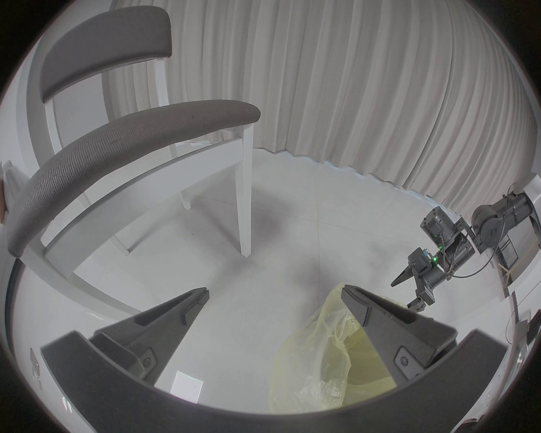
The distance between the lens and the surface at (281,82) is 784 millimetres.
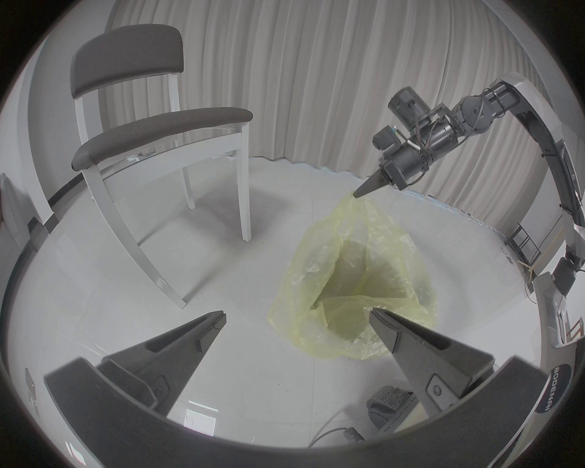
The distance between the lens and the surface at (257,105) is 1008 millimetres.
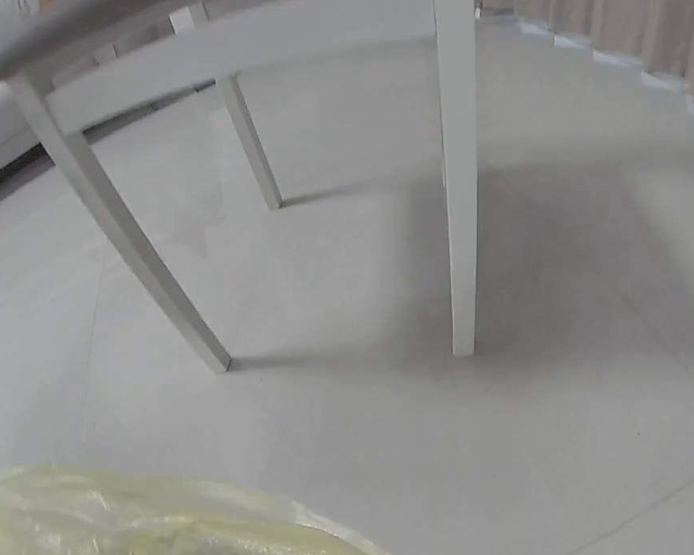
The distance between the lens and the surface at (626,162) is 713 millimetres.
